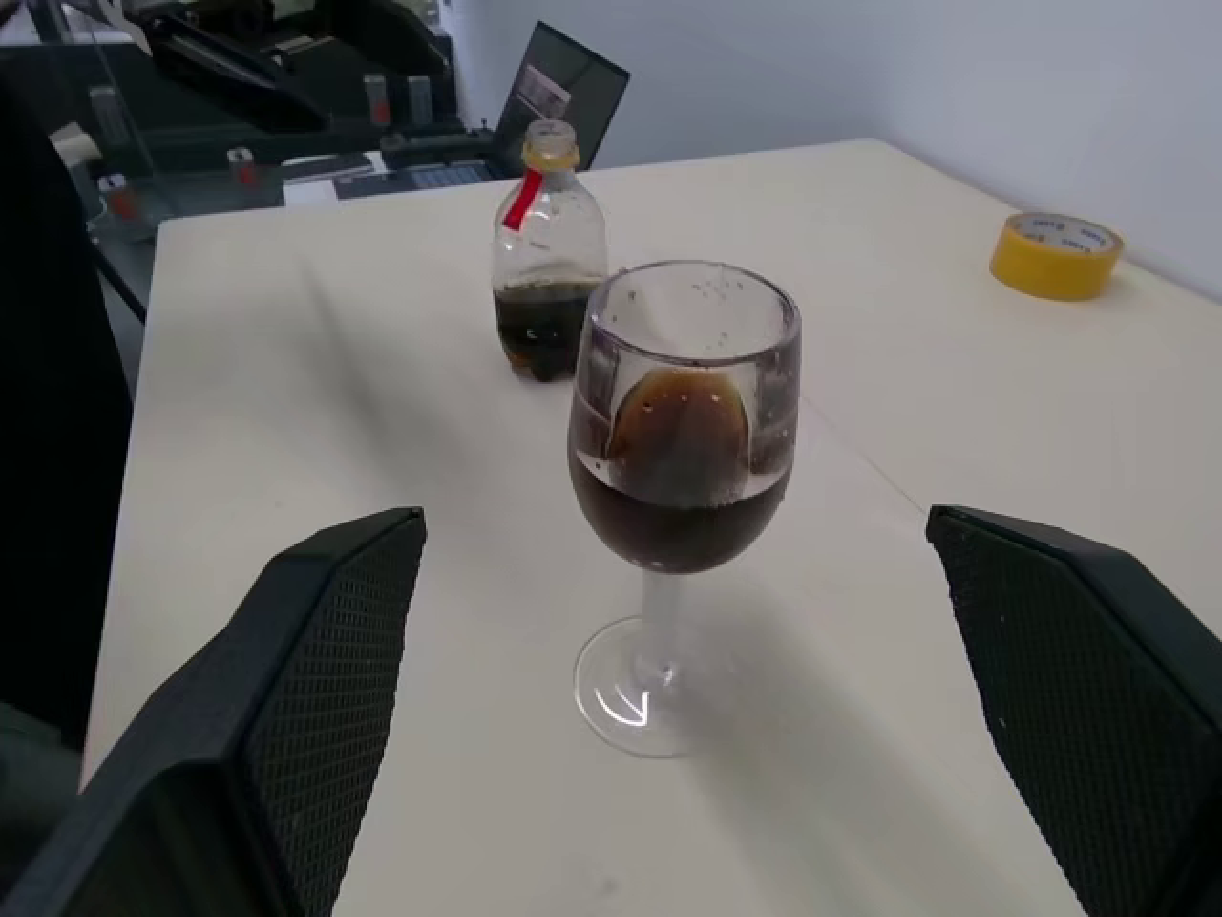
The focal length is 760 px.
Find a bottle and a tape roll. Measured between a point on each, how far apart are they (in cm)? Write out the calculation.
Bottle: pixel (548, 239), depth ≈ 42.3 cm
Tape roll: pixel (1051, 256), depth ≈ 60.2 cm
Difference across the image ≈ 39.5 cm
Depth difference = 60.2 - 42.3 = 17.9 cm
Distance = √(difference across the image² + depth difference²) = √(39.5² + 17.9²) = 43.4 cm
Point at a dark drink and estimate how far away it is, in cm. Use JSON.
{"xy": [541, 316], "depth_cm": 45.2}
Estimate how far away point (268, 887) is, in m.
0.06
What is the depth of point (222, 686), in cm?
6.1
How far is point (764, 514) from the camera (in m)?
0.22
